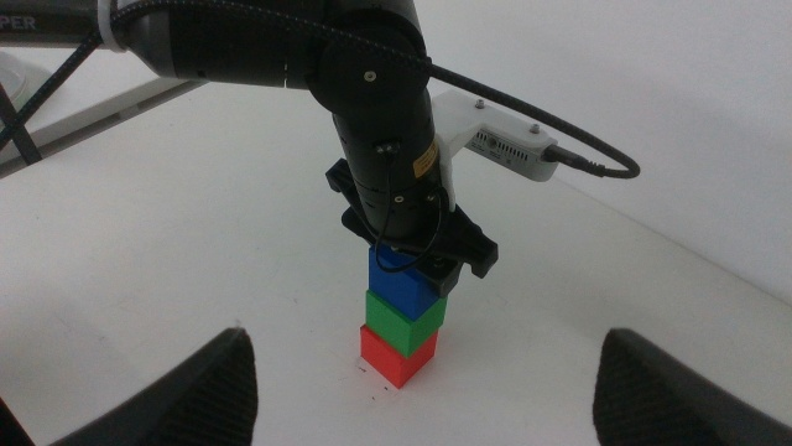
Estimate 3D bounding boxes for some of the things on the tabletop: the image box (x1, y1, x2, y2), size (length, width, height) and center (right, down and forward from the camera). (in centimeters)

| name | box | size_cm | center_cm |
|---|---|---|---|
| red cube | [360, 326, 438, 389] | [6.7, 3.3, 4.9] | [0.0, 12.4, 50.6] |

